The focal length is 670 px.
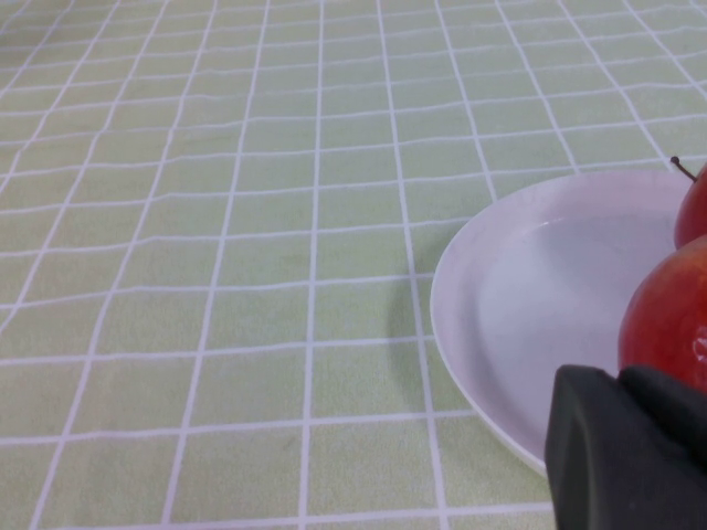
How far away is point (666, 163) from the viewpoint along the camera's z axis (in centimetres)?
36.7

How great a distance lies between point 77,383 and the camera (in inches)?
11.21

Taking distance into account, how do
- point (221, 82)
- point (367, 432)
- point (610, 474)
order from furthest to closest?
point (221, 82) → point (367, 432) → point (610, 474)

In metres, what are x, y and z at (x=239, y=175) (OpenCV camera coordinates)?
(-0.065, -0.062, 0.395)

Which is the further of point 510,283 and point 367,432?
point 510,283

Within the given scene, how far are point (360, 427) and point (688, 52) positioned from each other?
14.60 inches

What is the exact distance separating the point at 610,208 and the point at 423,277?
0.326 ft

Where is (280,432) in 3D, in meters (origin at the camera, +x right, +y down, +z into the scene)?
(-0.027, 0.059, 0.259)

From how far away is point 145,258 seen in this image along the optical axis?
1.125 ft

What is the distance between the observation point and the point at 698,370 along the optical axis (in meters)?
0.188

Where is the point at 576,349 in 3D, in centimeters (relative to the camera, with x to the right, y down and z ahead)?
(9.2, 2.8, 27.5)

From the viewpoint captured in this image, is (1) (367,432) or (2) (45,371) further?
(2) (45,371)

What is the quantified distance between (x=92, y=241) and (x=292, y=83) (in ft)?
0.636

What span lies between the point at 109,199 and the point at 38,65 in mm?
219

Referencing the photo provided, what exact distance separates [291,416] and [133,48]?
399 mm

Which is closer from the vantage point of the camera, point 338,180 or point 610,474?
point 610,474

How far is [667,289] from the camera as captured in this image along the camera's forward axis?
8.11 inches

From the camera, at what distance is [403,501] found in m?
0.233

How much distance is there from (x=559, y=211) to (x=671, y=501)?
0.897 ft

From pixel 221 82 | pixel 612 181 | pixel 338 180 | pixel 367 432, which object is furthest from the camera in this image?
pixel 221 82

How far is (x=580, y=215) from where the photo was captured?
0.330 meters

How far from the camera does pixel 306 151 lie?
16.04 inches

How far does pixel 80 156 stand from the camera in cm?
42.3
